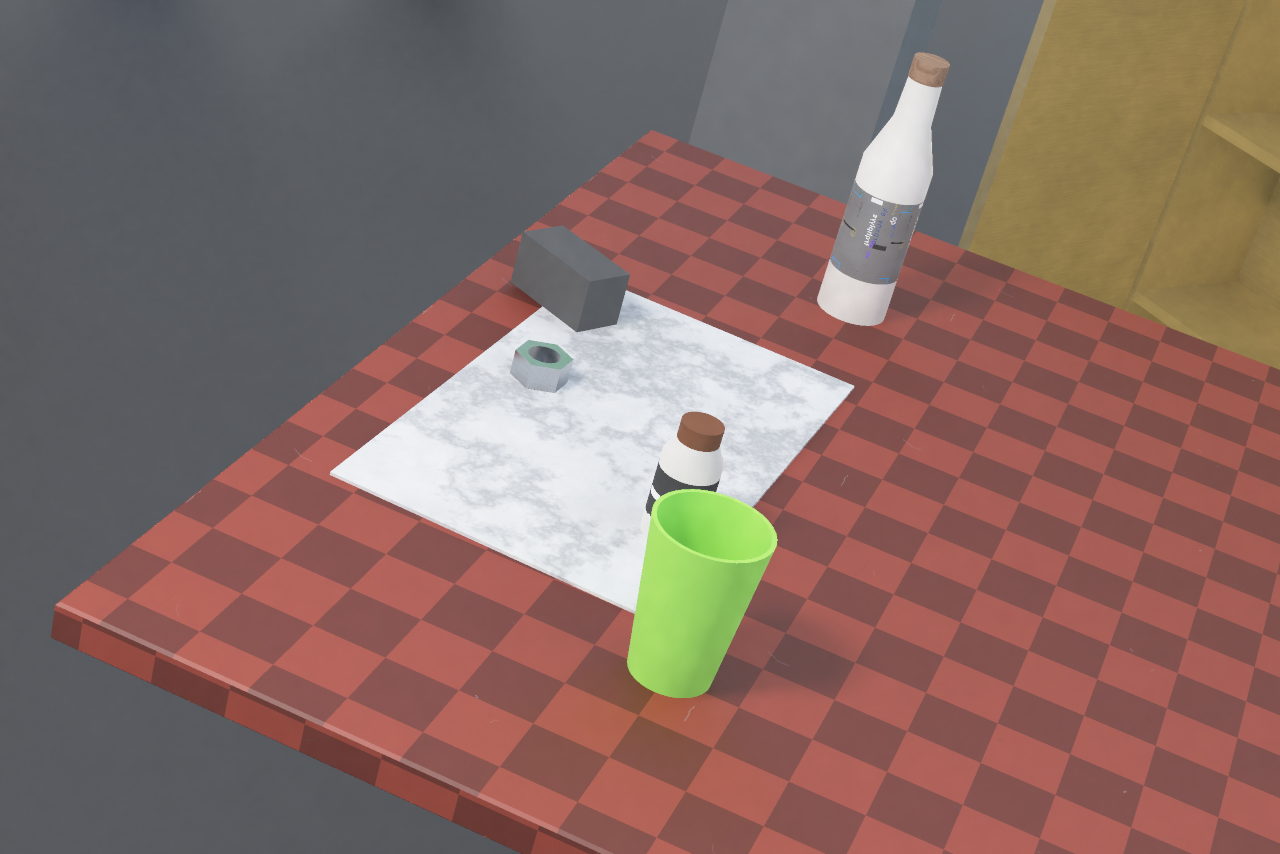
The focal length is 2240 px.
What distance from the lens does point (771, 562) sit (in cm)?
154.0

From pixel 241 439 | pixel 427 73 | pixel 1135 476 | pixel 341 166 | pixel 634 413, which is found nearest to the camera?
pixel 634 413

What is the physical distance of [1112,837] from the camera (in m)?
1.364

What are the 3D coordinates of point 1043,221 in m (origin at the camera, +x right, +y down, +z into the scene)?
(0.428, -0.218, 2.382)

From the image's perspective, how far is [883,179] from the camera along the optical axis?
72.40 inches

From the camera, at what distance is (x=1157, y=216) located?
253.8 centimetres

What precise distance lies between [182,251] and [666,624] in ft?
6.192

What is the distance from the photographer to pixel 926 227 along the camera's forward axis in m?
3.814

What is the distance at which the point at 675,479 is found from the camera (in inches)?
58.85

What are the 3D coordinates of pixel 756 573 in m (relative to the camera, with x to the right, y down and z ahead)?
(0.069, 0.087, 1.334)

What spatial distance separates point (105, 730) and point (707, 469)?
3.092ft

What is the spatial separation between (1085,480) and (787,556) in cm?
32.6

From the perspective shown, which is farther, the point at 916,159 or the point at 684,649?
the point at 916,159

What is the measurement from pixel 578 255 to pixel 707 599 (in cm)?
50.8

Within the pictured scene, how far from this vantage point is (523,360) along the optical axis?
1658mm

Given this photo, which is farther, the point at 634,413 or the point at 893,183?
the point at 893,183

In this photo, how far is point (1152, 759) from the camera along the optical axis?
1.447 metres
